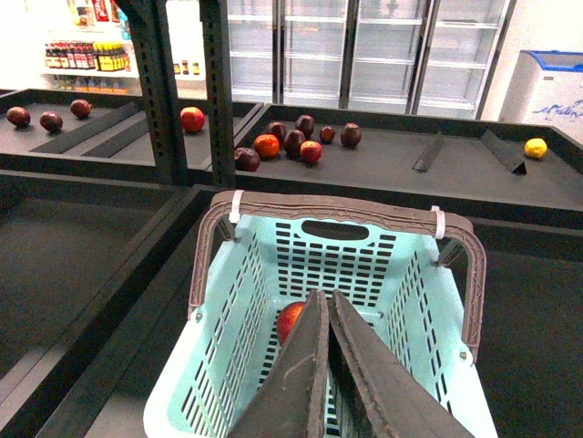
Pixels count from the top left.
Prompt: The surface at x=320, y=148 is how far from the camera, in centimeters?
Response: about 121.1cm

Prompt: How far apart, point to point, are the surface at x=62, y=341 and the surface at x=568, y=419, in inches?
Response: about 27.6in

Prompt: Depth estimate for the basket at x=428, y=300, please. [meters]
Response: about 0.441m

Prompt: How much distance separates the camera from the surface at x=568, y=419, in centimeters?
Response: about 49.1cm

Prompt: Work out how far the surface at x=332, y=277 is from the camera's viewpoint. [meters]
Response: about 0.621m

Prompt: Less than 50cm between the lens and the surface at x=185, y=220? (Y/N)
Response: N

